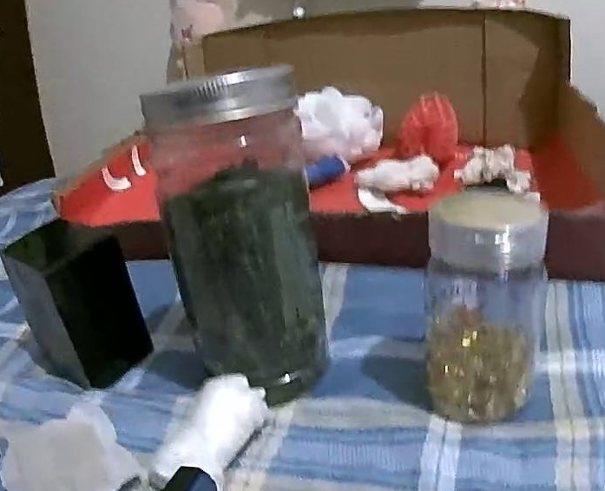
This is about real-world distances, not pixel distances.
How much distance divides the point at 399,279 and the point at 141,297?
5.92 inches

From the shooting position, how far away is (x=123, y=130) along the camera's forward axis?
5.245ft

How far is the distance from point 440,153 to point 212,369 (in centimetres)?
30.0

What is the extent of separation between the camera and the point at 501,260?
0.157 meters

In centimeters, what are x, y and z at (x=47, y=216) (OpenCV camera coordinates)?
(-26.4, -3.8, 50.8)

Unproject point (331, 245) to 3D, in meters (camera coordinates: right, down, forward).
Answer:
(0.015, 0.000, 0.287)

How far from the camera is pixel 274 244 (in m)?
0.189

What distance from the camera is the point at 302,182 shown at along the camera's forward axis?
196 mm

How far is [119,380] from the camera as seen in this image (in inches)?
9.64

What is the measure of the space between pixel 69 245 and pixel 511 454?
0.206 metres

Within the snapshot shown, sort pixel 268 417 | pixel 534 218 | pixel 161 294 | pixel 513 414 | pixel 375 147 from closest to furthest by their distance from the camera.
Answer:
1. pixel 534 218
2. pixel 513 414
3. pixel 268 417
4. pixel 161 294
5. pixel 375 147

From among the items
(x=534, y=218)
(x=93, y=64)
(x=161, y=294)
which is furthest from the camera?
(x=93, y=64)

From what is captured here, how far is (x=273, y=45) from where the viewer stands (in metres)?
0.514

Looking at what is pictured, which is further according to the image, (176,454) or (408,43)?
(408,43)

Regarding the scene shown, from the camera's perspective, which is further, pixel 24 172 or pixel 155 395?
pixel 24 172

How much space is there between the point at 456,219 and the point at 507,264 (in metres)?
0.021

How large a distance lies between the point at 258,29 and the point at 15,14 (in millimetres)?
1415

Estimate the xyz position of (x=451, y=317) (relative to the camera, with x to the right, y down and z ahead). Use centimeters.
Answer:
(5.0, 2.4, 17.5)

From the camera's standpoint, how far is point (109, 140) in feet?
5.335

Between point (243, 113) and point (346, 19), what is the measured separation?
1.196 ft

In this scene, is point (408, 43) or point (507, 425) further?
point (408, 43)

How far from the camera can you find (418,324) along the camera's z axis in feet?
0.805

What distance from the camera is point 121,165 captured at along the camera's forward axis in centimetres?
41.9
